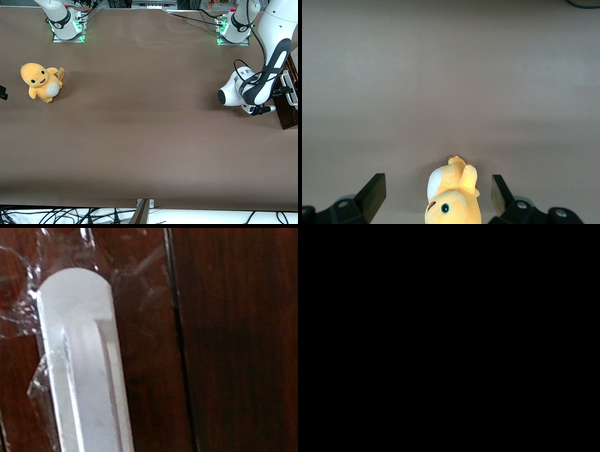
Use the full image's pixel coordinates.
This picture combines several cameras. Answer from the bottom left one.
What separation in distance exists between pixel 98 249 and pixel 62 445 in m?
0.08

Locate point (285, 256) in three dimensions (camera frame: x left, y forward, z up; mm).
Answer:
(-61, 190, 37)

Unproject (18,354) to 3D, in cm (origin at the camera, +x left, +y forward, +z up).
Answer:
(5.3, 17.3, -0.6)

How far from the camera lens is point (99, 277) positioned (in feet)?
0.56

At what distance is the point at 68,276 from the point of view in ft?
0.56

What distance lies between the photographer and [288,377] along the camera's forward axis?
198 mm

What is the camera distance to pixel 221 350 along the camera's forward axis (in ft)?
0.62

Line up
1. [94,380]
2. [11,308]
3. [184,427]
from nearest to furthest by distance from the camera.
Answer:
[94,380], [11,308], [184,427]

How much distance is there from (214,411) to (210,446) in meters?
0.02

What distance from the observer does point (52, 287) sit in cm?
16.8

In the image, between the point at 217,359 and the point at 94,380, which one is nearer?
the point at 94,380

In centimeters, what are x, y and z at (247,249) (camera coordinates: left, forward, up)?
(-4.3, 18.6, 4.0)

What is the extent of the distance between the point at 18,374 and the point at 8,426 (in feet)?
0.07

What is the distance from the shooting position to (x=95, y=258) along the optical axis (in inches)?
6.85

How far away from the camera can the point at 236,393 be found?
0.19 m

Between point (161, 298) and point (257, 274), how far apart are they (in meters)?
0.04

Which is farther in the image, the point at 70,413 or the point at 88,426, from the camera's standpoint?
the point at 70,413

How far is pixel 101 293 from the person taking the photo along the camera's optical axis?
172mm

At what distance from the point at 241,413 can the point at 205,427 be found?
0.02m

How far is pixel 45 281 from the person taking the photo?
171 mm

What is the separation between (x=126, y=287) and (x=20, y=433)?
7.6 centimetres

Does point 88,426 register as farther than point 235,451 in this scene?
No

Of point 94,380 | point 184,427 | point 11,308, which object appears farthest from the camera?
point 184,427
